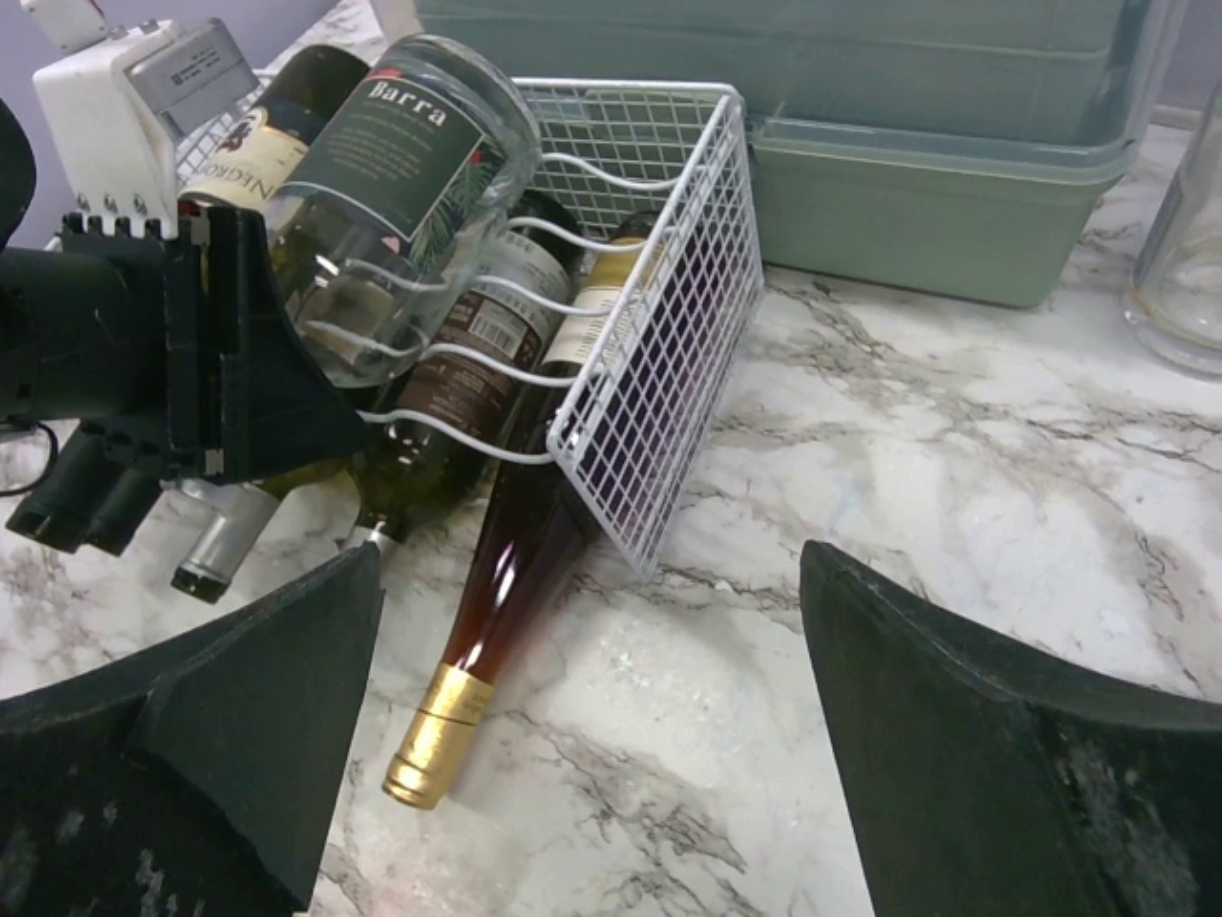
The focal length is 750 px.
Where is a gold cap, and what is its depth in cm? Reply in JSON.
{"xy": [422, 772], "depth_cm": 33.9}
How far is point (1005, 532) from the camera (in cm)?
36.4
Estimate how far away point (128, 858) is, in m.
0.073
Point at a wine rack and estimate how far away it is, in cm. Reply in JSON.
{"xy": [631, 148], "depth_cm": 39.6}
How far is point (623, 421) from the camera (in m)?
0.325
